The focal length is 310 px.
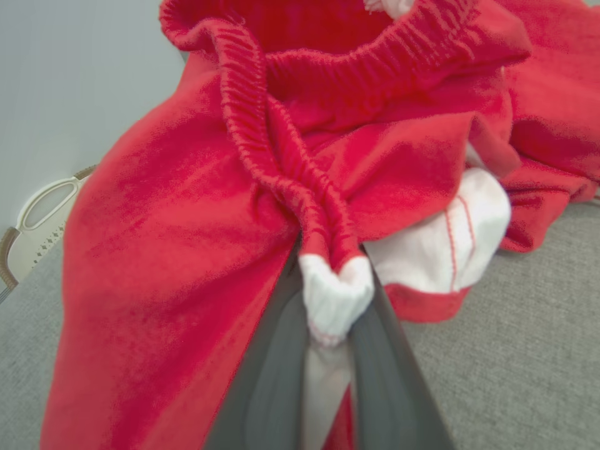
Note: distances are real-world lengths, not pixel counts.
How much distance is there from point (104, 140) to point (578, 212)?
64.6 centimetres

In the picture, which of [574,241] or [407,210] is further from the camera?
[574,241]

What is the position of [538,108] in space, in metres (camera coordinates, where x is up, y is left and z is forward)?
(0.043, -0.087, 0.103)

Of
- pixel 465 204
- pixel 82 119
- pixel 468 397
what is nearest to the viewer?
pixel 465 204

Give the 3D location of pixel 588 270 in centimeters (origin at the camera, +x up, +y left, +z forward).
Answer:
(-1.9, -11.8, 11.5)

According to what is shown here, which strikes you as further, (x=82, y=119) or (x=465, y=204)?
(x=82, y=119)

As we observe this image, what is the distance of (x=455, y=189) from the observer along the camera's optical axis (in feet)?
0.265

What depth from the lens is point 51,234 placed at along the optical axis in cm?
50.2

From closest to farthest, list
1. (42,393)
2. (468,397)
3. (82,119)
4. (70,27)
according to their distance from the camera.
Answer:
(468,397)
(42,393)
(70,27)
(82,119)

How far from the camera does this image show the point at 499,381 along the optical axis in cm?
10.3

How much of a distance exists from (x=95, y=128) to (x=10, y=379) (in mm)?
489

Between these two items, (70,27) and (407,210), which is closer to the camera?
(407,210)

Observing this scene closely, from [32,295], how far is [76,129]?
1.412 ft

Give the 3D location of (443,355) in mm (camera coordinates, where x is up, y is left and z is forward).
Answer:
(-49, -53, 111)

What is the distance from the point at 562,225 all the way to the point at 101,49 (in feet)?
2.065

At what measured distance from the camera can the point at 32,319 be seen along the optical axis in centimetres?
16.6

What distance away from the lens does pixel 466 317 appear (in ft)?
0.380

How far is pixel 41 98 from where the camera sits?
44.1 centimetres

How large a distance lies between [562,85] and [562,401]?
0.372 feet

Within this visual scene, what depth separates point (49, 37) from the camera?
421 mm

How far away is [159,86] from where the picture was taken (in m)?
0.596

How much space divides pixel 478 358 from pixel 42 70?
1.968 feet

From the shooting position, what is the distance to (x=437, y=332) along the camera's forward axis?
115mm
